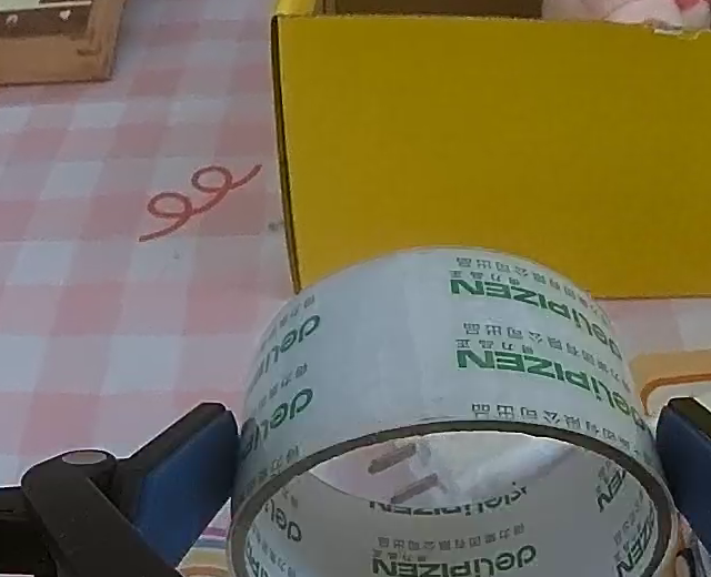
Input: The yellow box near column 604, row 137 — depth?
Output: 24.5 cm
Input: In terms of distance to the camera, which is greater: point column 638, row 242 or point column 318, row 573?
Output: point column 638, row 242
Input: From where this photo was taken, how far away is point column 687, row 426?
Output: 12.0 cm
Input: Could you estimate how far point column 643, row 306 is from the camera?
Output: 30.0 cm
